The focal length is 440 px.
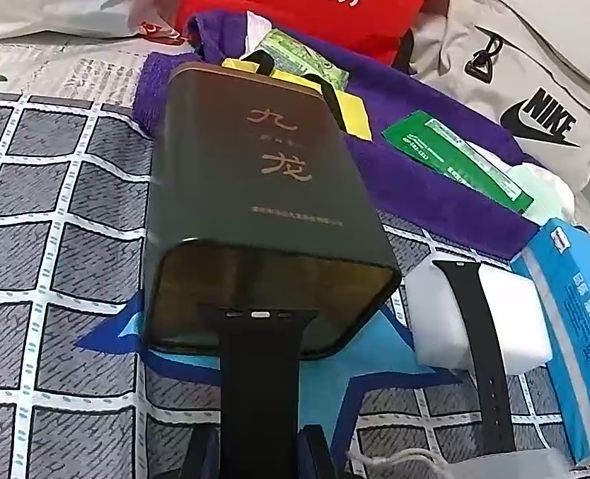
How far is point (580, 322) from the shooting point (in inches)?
8.74

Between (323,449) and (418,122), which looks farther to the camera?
(418,122)

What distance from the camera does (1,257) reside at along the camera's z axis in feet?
0.479

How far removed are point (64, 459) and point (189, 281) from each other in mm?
69

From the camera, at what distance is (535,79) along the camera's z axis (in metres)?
0.434

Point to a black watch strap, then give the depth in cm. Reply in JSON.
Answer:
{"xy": [260, 381], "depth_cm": 11.2}

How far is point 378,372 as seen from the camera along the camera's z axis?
183 mm

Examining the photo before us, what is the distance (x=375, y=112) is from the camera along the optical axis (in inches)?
15.07

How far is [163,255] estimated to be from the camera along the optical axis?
117mm

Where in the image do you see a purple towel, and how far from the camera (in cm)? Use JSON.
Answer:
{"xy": [434, 183], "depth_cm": 25.7}

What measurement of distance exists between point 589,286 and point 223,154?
22.5cm

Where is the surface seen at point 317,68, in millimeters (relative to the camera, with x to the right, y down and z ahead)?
(19, -131, 316)

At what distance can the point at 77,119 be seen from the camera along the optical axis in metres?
0.206

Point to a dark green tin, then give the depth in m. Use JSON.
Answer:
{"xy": [257, 176], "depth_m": 0.141}

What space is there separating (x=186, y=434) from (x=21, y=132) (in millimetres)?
171

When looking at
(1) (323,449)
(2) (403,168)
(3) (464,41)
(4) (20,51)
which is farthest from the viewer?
(3) (464,41)

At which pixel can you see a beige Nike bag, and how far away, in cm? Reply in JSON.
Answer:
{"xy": [525, 91], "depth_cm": 43.5}

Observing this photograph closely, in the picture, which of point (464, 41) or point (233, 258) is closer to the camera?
point (233, 258)

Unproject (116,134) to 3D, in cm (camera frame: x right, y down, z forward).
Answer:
(-9.1, -5.8, 21.1)

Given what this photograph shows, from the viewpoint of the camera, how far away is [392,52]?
0.428 meters

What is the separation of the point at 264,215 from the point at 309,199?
2.0 cm
